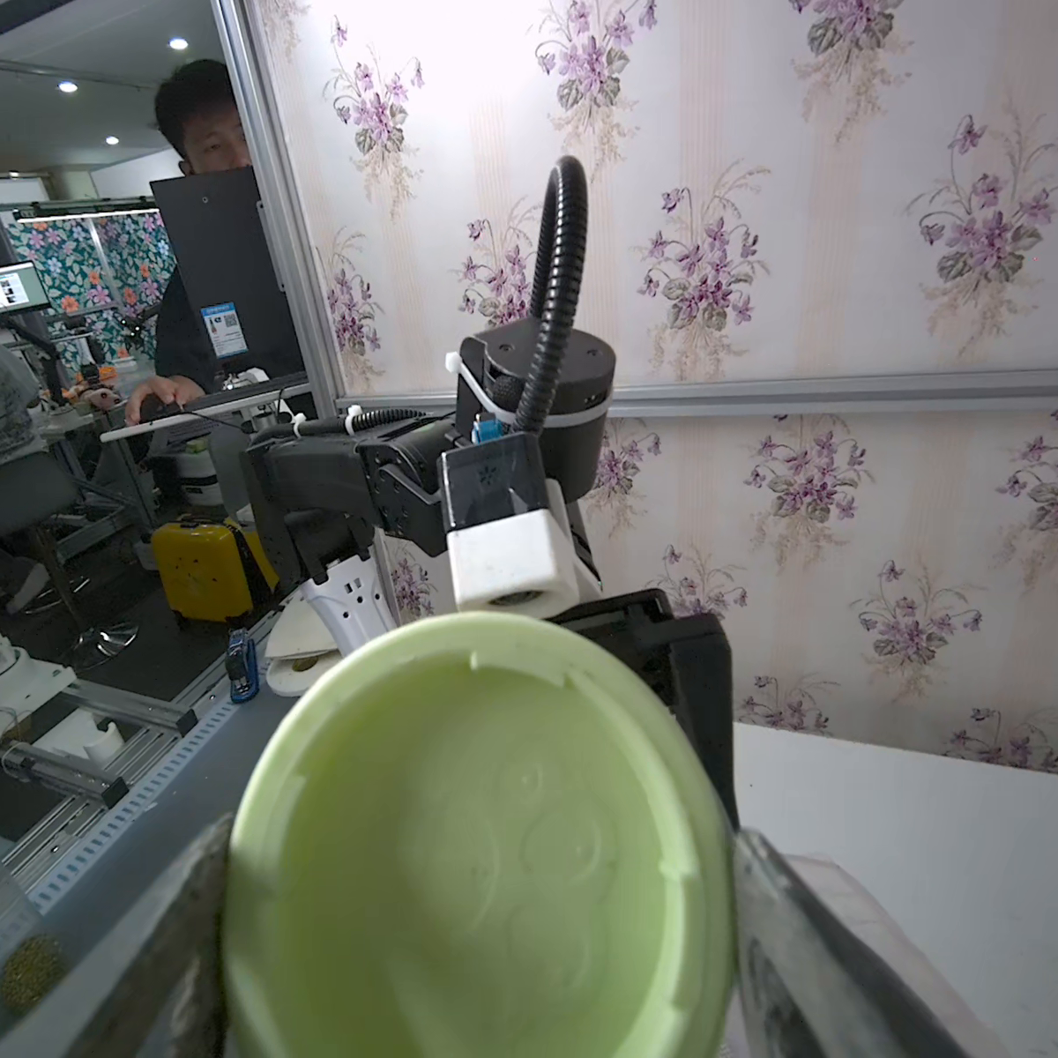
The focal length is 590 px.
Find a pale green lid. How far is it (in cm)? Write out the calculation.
Pixel: (484, 843)
Edge pixels: (232, 834), (731, 834)
Size in pixels = 731 - 232 = 499 px
Physical size ~ 7.2 cm
Depth = focal length * physical size / size in pixels = 590 * 7.2 / 499 = 8.5 cm
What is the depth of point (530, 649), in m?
0.09
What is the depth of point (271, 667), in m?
0.95
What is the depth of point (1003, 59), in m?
0.45
